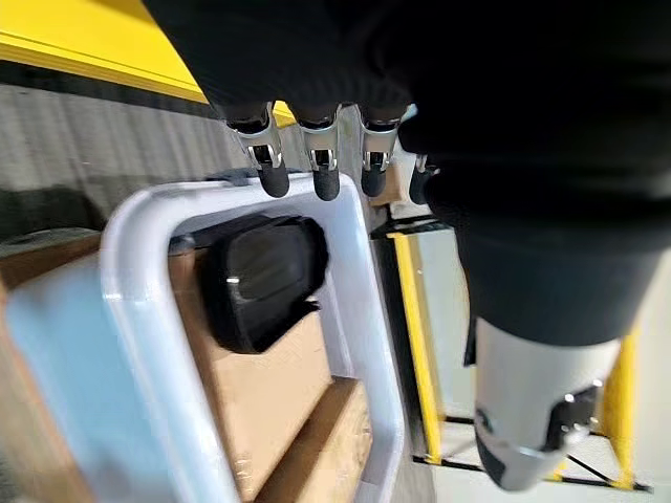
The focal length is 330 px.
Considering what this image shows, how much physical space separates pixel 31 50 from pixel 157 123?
31.7 centimetres

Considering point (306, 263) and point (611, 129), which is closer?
point (611, 129)

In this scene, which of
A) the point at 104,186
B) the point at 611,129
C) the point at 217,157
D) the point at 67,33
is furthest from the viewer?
the point at 217,157

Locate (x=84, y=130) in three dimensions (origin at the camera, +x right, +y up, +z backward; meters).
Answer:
(-0.442, 0.238, -0.556)

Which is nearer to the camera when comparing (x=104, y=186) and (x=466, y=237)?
(x=466, y=237)

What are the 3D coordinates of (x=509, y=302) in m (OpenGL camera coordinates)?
(0.034, -0.007, -0.068)

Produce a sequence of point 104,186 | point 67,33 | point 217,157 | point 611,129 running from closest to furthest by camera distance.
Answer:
point 611,129 < point 67,33 < point 104,186 < point 217,157

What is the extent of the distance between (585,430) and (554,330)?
32 mm

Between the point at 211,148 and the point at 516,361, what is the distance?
89.1cm

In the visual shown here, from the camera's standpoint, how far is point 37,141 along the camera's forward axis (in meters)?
0.494

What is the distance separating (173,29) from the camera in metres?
0.067

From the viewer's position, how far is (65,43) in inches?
15.91

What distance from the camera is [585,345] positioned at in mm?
66

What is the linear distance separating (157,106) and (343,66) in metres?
0.793

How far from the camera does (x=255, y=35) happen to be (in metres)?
0.064

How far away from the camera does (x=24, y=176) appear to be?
0.478 metres

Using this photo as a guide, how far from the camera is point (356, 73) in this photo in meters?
0.070

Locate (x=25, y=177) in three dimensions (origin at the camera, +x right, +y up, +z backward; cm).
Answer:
(-47.0, 13.7, -47.9)

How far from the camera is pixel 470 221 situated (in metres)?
0.063

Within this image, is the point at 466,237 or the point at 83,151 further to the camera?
the point at 83,151

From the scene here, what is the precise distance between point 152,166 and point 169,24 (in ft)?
2.360

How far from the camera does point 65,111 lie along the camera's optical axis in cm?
53.0
